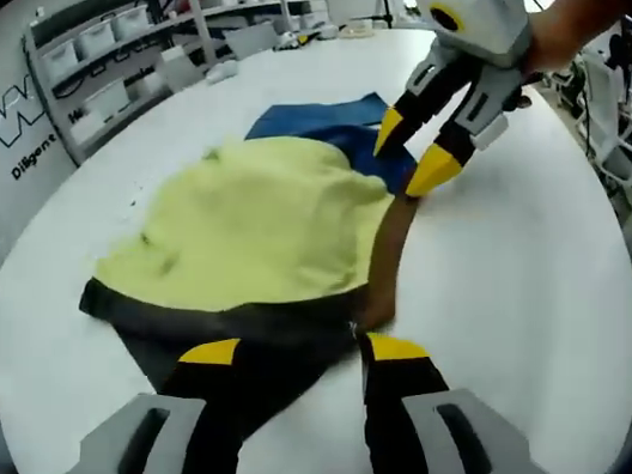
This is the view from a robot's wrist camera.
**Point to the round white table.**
column 516, row 283

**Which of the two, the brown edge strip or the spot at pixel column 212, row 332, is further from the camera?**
The brown edge strip.

